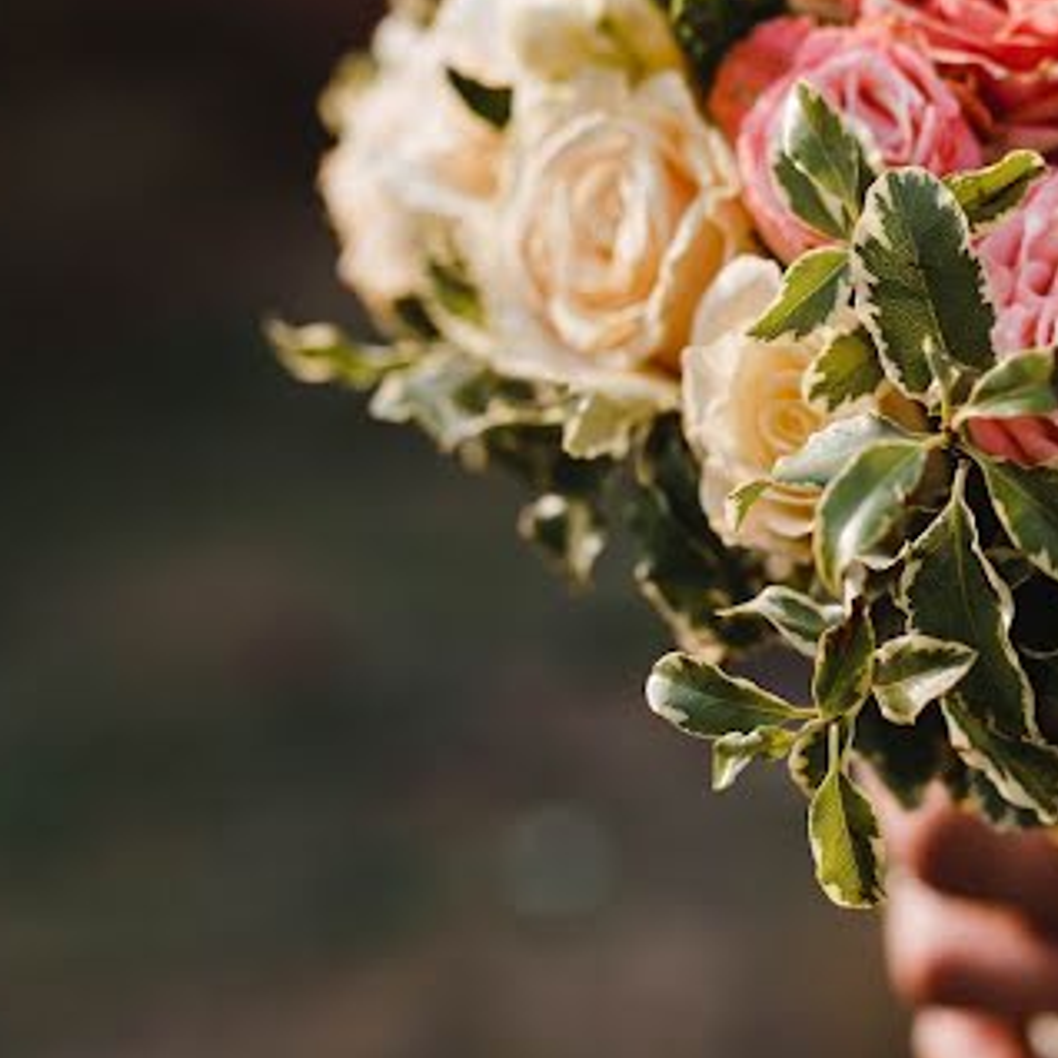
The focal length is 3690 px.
Prompt: If you measured the green leaf at (996, 667) with a tape, what would you get along its longest side? Use a full sentence.
Response: The true length of the green leaf at (996, 667), not its pixel size, is 1.7 in.

Prompt: depth from camera for the green leaf at (996, 667)
Use a full sentence.
Response: As far as I can tell, the green leaf at (996, 667) is 19.3 in from the camera.

